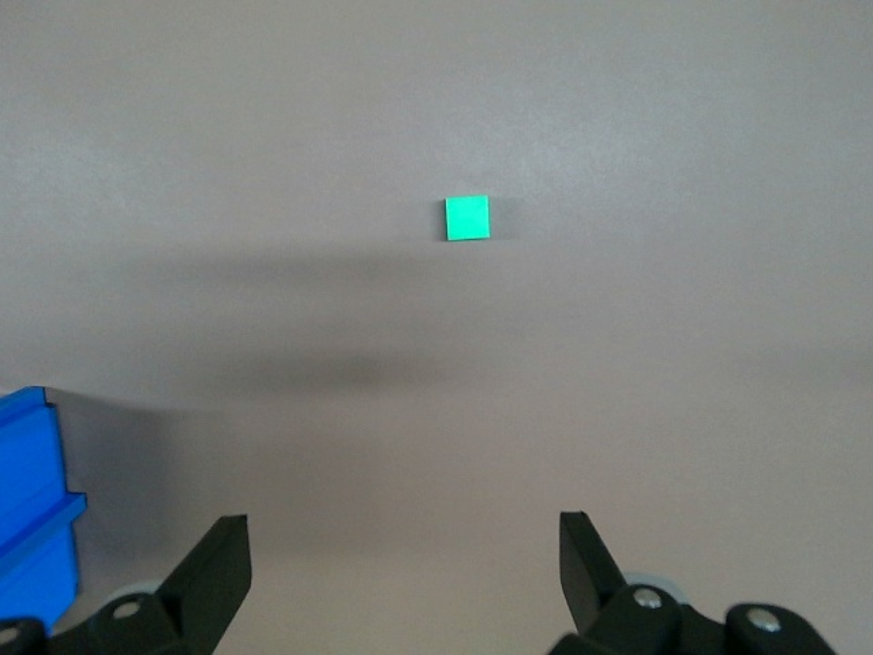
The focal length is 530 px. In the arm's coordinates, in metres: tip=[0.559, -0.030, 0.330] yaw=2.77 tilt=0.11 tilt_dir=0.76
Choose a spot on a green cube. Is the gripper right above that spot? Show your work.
Green cube: pixel (468, 221)
Spot straight below the gripper: (441, 315)
Gap right in the image ≈ 0.025 m
Gap up in the image ≈ 0.086 m
Image right, in the arm's axes = (cos(yaw), sin(yaw)) = (cos(2.77), sin(2.77)) = (-0.932, 0.363)
Image up, in the arm's axes = (-sin(yaw), cos(yaw)) = (-0.363, -0.932)
Move = gap right × image right + gap up × image up = 0.025 × (-0.932, 0.363) + 0.086 × (-0.363, -0.932) = (-0.055, -0.071) m
New position = tip + move = (0.559, -0.030) + (-0.055, -0.071) = (0.504, -0.101) m
Distance to move = √((-0.055)² + (-0.071)²) = 0.090 m
Lined up (within 0.02 m)? 0.090 ≥ 0.02, so no
